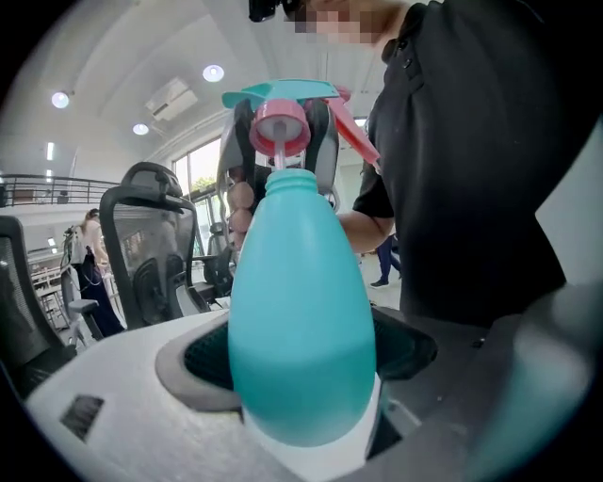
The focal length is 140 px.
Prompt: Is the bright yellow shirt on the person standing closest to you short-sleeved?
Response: The closest person's shirt is short-sleeved, but it's black, not yellow.

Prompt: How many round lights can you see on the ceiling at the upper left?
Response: Three round lights

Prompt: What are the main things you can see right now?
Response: Spray bottle, people, office chairs, ceiling lights, railing, windows

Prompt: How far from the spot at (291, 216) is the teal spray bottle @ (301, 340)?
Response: About 6.5 cm

